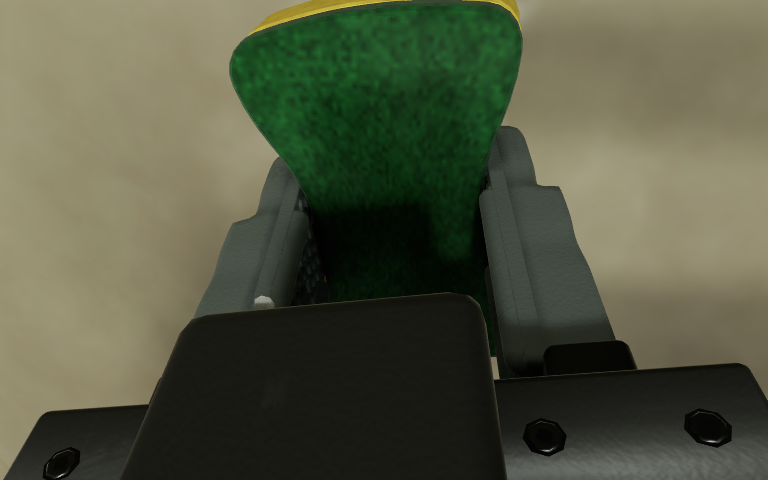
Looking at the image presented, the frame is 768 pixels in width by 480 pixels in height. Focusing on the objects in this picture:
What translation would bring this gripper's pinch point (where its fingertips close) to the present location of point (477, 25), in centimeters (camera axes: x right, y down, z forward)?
(1.4, -2.7, -4.5)

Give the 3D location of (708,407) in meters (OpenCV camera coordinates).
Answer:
(0.037, 0.019, 0.066)

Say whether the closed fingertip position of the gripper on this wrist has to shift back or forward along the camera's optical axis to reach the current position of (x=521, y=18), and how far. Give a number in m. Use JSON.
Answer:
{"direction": "forward", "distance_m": 0.207}

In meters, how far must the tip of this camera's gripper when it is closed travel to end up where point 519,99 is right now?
0.258

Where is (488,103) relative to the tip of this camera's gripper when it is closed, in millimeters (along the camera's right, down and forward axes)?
(17, -13, -37)

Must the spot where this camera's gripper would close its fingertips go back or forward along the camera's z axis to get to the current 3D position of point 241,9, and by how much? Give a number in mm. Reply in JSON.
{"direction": "forward", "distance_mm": 222}

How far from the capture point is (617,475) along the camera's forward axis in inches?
2.42

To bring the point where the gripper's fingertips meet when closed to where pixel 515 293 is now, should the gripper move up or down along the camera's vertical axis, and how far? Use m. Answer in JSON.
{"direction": "down", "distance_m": 0.025}

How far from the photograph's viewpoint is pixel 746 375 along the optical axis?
0.068 m

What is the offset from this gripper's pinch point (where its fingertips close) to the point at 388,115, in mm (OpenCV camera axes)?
(-4, -12, -32)

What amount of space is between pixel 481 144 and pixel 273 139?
0.046 m

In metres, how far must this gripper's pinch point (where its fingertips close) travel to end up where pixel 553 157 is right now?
0.273

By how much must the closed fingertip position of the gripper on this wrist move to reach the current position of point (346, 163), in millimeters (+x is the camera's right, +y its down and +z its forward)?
(-13, -2, -25)

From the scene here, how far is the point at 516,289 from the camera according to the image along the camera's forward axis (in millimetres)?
99

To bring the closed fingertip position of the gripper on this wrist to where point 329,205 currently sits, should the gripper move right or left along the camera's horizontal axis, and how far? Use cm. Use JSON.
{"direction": "left", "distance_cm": 1.8}

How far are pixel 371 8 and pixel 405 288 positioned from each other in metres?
0.071

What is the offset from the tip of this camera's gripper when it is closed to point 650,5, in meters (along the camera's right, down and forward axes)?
(0.160, -0.129, 0.197)

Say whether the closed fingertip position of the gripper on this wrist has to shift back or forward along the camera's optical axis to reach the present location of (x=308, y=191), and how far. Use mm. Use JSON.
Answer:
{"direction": "back", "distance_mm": 22}

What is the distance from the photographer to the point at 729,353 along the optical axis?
45.7 cm

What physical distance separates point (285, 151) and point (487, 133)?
0.045 metres
